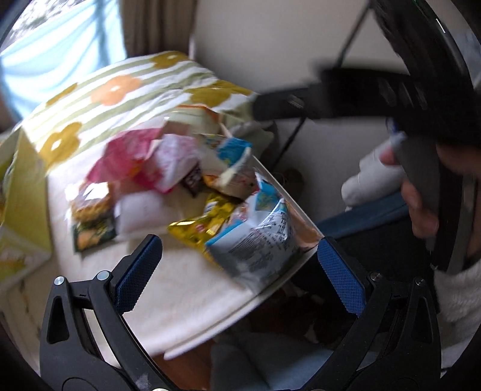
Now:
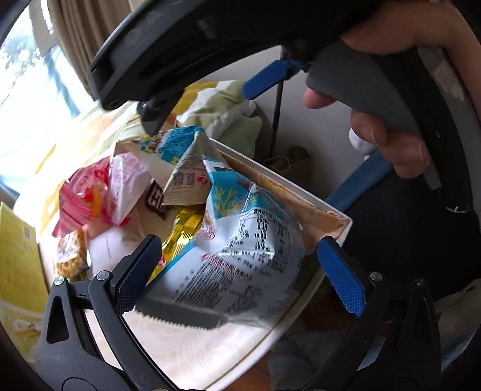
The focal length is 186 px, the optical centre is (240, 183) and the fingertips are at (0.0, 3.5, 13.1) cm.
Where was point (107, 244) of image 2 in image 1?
[145, 203]
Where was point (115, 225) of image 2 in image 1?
[156, 191]
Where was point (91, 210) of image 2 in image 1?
[133, 169]
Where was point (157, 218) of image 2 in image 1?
[188, 194]
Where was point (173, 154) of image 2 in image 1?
[226, 155]
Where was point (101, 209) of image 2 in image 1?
[139, 172]
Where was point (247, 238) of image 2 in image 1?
[274, 225]
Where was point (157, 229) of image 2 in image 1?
[188, 204]
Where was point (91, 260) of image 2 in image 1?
[123, 212]
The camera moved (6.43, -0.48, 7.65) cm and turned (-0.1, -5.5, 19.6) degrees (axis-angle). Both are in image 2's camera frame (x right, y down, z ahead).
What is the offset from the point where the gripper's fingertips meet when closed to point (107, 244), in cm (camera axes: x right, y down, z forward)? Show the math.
Match in image 1: (145, 203)
Lens distortion: too large to triangulate
Estimated depth ≈ 17.0 cm
Right of the camera ≈ -15.8 cm
Down from the camera ≈ 7.3 cm
From the fingertips = (right, down, depth) - fingertips = (-15.8, 7.3, 17.0) - (0.0, 3.5, 13.1) = (-15.8, 3.8, 3.9) cm
Between the fingers? no
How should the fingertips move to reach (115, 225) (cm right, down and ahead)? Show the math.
Match in image 1: (156, 191)
Lens distortion: too large to triangulate
Estimated depth ≈ 18.4 cm
Right of the camera ≈ -15.1 cm
Down from the camera ≈ 5.1 cm
From the fingertips = (right, down, depth) - fingertips = (-15.1, 5.1, 18.4) - (0.0, 3.5, 13.1) = (-15.1, 1.6, 5.3) cm
Between the fingers? no
